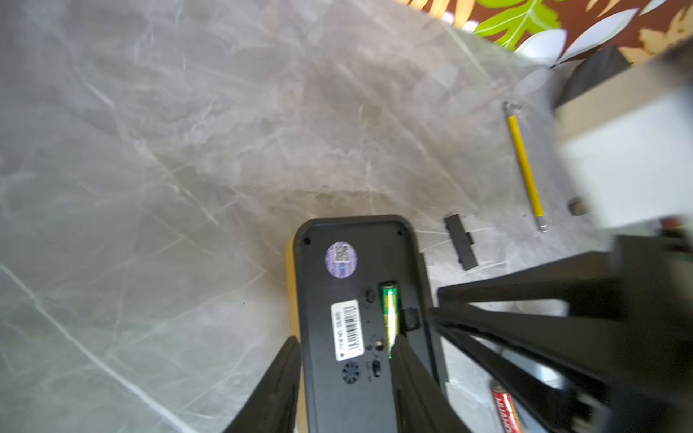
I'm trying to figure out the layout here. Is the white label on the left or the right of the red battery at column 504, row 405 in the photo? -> left
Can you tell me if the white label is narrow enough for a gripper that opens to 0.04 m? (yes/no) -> yes
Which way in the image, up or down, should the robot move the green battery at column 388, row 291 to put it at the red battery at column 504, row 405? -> down
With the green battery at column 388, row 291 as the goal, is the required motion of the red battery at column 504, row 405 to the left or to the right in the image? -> left
